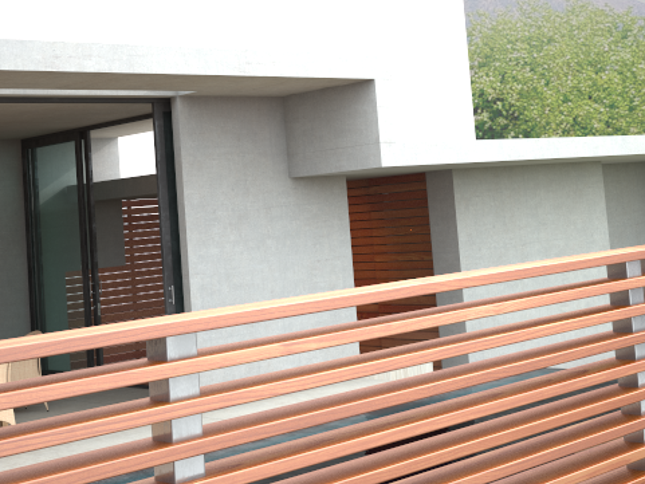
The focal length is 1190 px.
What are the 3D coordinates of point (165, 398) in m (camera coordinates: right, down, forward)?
(-0.33, 0.33, 2.63)

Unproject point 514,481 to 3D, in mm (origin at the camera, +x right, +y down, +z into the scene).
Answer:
(545, 674, 3446)

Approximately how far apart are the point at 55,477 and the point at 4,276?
14423 mm

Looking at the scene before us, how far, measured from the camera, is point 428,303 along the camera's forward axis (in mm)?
16026

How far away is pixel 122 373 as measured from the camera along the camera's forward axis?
8.19 feet

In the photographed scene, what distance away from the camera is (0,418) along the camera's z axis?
1186 cm

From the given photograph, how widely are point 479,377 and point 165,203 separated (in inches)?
375

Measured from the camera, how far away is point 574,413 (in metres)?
3.49

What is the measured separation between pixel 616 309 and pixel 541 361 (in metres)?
0.43

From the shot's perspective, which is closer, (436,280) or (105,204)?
(436,280)

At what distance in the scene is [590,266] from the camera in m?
3.58

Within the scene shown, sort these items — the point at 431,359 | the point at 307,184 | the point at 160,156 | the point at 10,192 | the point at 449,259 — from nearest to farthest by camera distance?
the point at 431,359 < the point at 160,156 < the point at 307,184 < the point at 449,259 < the point at 10,192

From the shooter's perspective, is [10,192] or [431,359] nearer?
[431,359]

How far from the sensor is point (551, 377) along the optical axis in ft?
11.8

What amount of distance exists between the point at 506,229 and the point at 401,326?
512 inches

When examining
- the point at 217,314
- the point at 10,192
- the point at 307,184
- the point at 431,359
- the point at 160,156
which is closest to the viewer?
the point at 217,314

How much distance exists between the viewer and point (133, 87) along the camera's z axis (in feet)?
37.3

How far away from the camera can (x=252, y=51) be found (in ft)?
36.6

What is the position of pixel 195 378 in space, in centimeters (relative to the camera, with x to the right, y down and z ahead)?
(-28, 29, 266)

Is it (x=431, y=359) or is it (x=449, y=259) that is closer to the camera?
(x=431, y=359)

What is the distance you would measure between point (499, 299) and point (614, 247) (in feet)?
56.4

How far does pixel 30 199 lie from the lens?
1644 cm

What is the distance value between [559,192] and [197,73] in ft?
24.6
